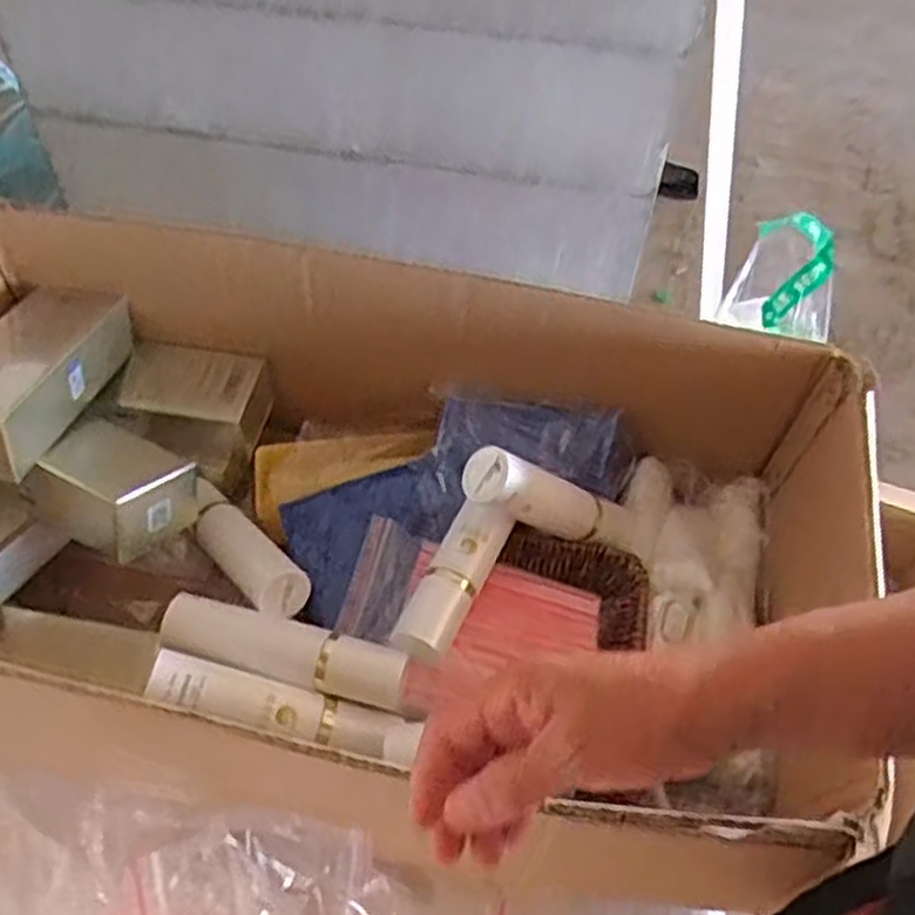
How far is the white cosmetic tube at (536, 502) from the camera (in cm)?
65.2
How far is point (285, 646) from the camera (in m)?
0.589
